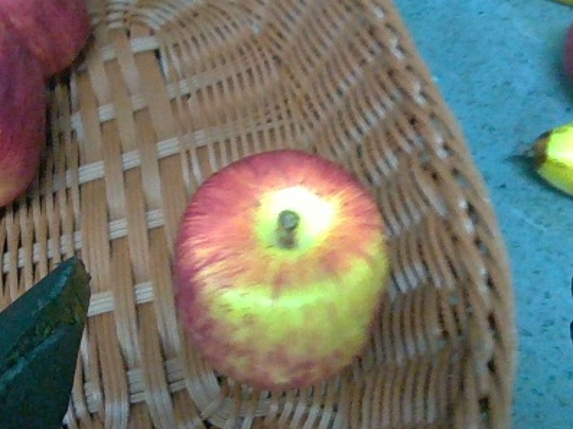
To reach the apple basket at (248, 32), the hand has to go left.
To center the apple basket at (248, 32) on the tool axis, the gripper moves 19 mm left and 28 mm down.
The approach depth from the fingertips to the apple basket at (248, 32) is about 207 mm.
